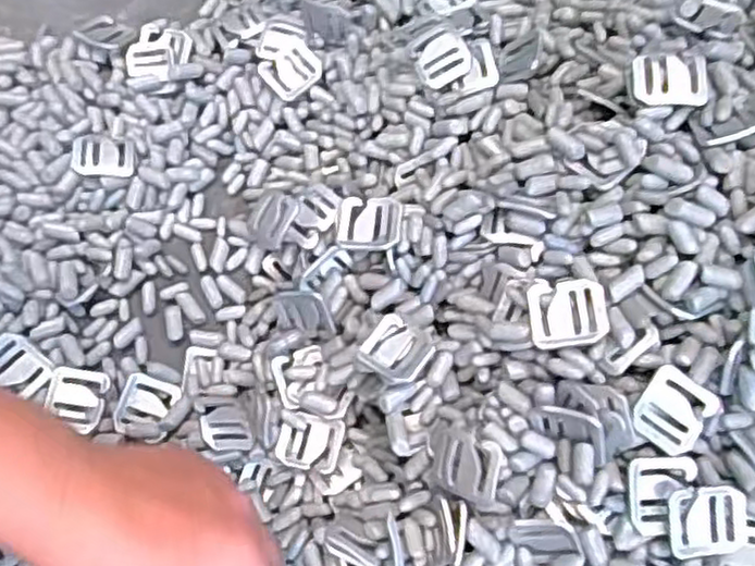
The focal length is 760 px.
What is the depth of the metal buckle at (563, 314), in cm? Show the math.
Endpoints: (528, 315), (608, 315)
Real size ≈ 3.7 cm
Size in pixels = 608 − 528 = 80 px
Depth = focal length × real size ÷ size in pixels = 760 × 3.7 ÷ 80 = 35.1 cm
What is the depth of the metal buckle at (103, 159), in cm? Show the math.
Endpoints: (71, 155), (135, 157)
Real size ≈ 3.9 cm
Size in pixels = √((135 − 71)² + (157 − 155)²) = 64 px
Depth = focal length × real size ÷ size in pixels = 760 × 3.9 ÷ 64 = 46.3 cm
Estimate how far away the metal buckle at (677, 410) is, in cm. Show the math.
Endpoints: (696, 382), (653, 444)
Real size ≈ 3.4 cm
Size in pixels = √((696 − 653)² + (444 − 382)²) = 75 px
Depth = focal length × real size ÷ size in pixels = 760 × 3.4 ÷ 75 = 34.5 cm
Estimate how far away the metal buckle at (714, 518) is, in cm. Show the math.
Endpoints: (669, 527), (749, 527)
Real size ≈ 3.5 cm
Size in pixels = 749 − 669 = 80 px
Depth = focal length × real size ÷ size in pixels = 760 × 3.5 ÷ 80 = 33.2 cm
